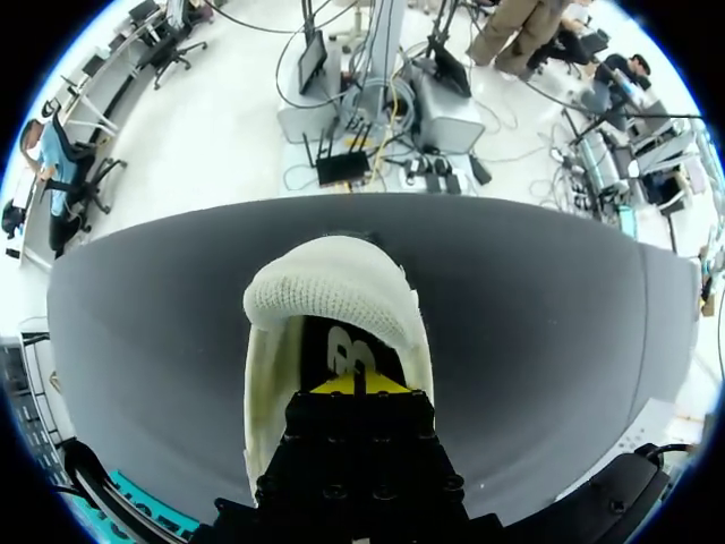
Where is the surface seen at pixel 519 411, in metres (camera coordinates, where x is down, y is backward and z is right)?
(0.122, -0.159, 0.143)

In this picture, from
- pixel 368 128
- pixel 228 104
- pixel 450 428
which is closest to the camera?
pixel 450 428

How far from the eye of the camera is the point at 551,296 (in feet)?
0.560

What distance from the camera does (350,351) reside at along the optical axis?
0.121 meters

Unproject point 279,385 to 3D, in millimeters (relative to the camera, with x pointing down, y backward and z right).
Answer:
(49, -97, -38)

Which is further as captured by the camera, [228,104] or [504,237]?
[228,104]

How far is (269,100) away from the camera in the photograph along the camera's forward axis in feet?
3.327

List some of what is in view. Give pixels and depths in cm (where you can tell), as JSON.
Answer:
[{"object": "white shoe", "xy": [339, 297]}, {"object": "table", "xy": [544, 306], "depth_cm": 17.0}]

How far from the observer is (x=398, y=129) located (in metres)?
0.812

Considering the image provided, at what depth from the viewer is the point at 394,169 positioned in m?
0.844

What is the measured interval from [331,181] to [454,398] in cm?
83.4

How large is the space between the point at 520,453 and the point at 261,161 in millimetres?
1271

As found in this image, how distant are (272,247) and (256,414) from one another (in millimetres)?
119

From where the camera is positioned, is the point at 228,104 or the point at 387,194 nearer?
the point at 387,194

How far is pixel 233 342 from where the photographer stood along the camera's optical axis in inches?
6.26

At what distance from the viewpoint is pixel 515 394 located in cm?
16.0

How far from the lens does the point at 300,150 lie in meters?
0.859

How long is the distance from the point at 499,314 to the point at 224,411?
0.782 feet
